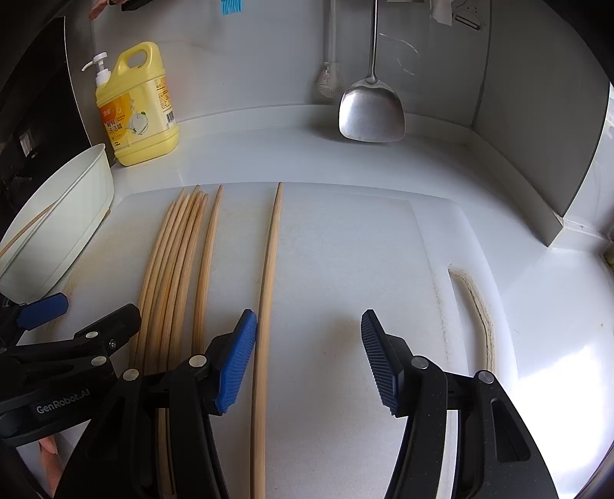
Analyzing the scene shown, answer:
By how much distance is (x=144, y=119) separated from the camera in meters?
0.26

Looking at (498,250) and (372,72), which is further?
(372,72)

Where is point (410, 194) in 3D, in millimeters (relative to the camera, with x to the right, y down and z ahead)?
(98, -64, 206)

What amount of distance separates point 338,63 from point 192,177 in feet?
0.91

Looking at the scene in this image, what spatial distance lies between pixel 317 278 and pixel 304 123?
0.32 meters

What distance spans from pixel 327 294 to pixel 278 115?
1.116 ft

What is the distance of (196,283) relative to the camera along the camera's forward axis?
5.65 inches

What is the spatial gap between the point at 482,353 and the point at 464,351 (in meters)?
0.02

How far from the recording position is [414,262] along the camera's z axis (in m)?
0.15

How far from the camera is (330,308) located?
0.442 feet

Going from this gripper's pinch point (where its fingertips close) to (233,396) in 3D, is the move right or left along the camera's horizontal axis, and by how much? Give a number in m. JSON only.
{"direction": "left", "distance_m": 0.028}

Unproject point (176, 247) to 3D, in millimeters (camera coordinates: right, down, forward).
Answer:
(-102, -11, 162)

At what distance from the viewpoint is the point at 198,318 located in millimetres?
125

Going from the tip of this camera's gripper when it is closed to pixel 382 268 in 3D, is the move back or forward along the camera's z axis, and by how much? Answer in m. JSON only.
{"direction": "forward", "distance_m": 0.022}

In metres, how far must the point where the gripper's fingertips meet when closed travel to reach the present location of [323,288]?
0.03

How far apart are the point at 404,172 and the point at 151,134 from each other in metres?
0.39

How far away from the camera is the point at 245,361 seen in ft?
0.32

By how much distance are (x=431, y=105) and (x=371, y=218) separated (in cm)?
31.8

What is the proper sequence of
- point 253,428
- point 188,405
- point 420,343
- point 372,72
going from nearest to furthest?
point 188,405 < point 253,428 < point 420,343 < point 372,72

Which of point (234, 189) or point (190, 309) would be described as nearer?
point (190, 309)

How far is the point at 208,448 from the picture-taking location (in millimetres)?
40

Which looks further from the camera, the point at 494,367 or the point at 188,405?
the point at 494,367

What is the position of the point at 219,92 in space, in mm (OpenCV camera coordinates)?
(-154, -293, 311)

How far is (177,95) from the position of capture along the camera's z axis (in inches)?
11.80

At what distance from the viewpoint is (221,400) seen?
62 millimetres

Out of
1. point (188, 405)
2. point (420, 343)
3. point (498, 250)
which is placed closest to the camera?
point (188, 405)

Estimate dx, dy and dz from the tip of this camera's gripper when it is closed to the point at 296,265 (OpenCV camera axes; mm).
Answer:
(-9, -34, 25)
